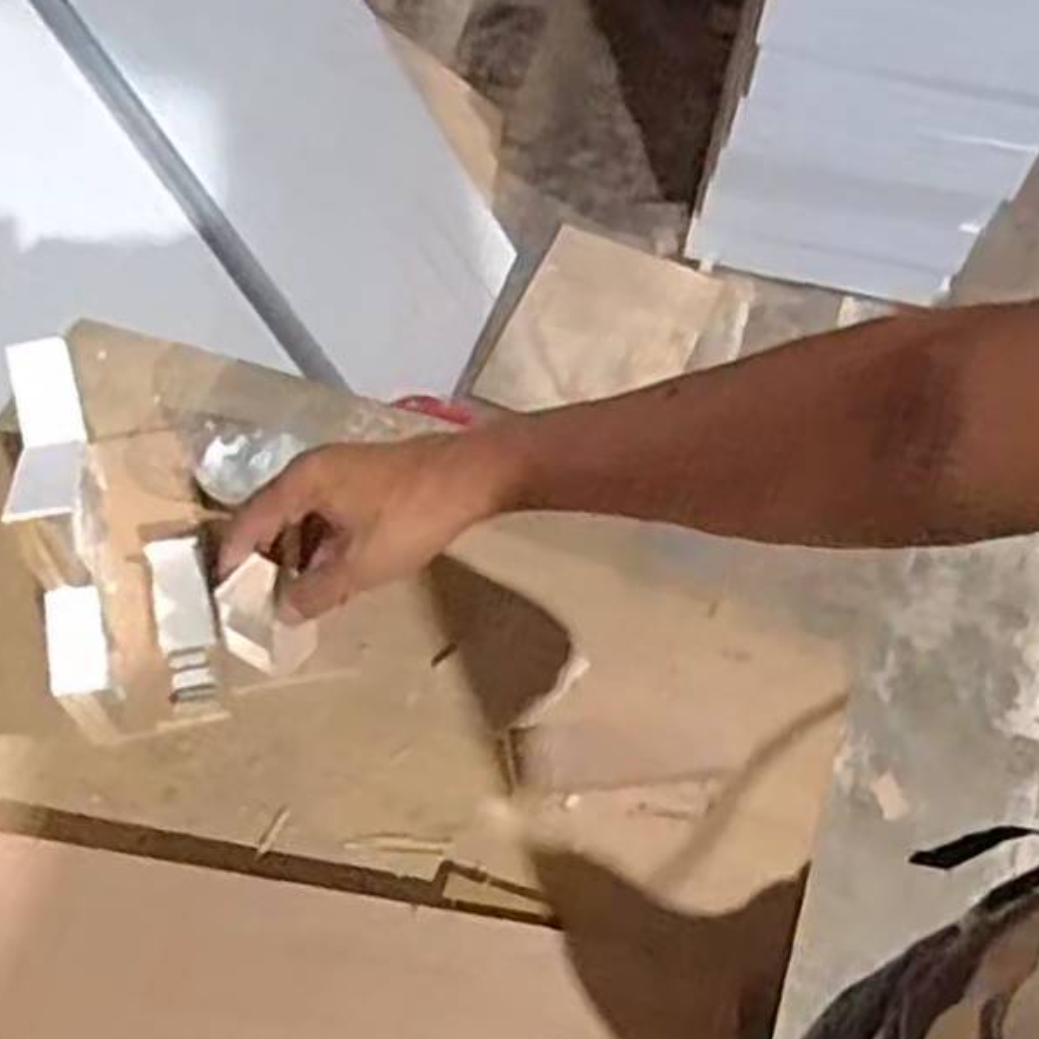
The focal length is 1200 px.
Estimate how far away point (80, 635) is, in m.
0.60
